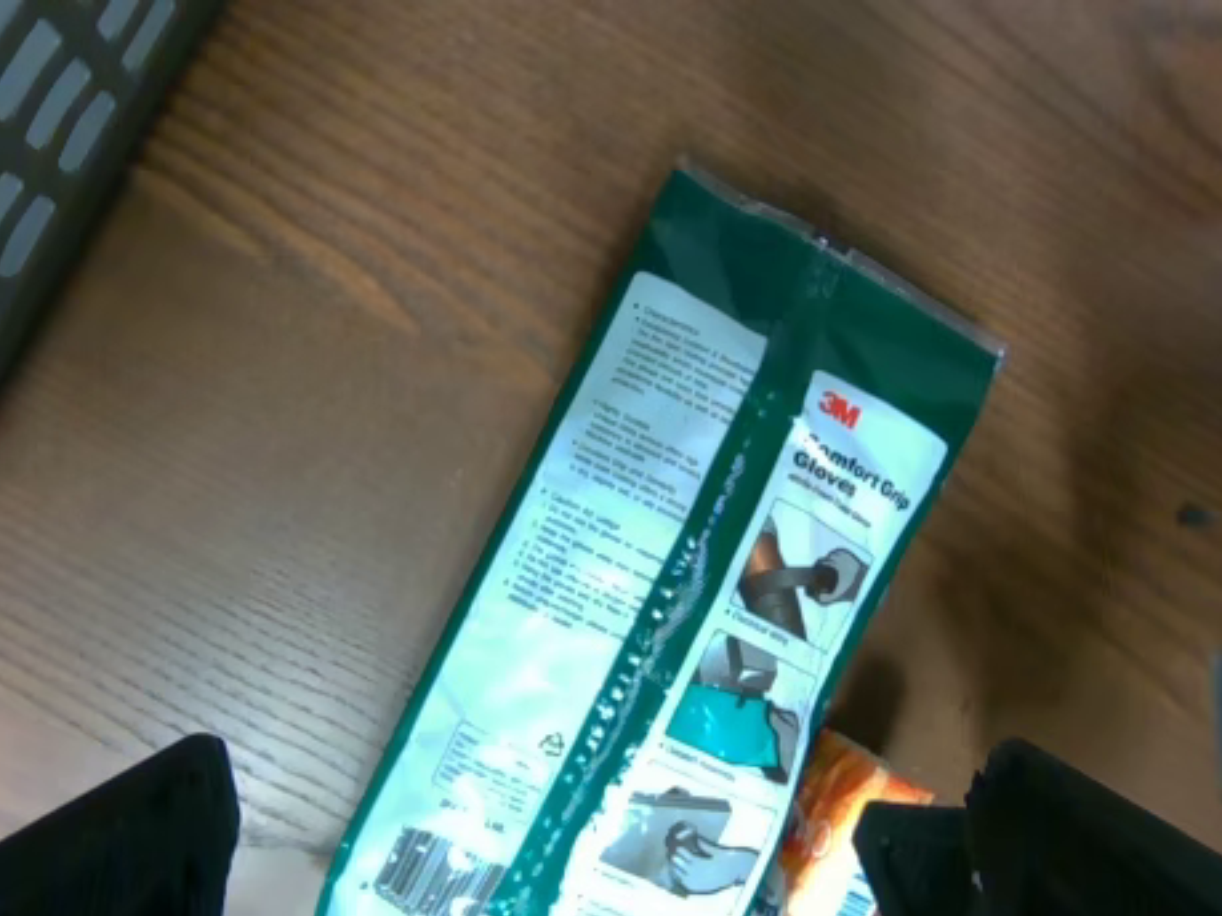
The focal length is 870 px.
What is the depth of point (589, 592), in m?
0.280
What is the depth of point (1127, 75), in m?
0.356
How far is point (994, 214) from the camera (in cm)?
34.8
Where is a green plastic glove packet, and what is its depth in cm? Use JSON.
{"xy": [565, 834], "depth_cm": 28.1}
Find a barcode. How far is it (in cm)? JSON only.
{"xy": [440, 880], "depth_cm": 28.0}
